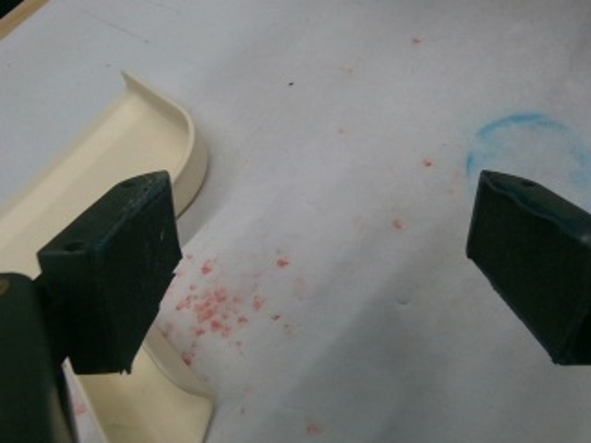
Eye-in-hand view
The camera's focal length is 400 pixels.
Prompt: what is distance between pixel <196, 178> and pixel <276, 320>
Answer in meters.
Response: Approx. 0.075 meters

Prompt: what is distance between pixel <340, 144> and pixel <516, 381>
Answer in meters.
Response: Approx. 0.109 meters

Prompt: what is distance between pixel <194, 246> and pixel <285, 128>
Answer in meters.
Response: Approx. 0.069 meters

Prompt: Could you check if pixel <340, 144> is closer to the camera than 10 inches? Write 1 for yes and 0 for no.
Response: 1

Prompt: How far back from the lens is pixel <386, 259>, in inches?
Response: Approx. 5.7 inches

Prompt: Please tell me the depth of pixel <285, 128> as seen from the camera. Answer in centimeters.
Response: Approx. 18.9 centimeters

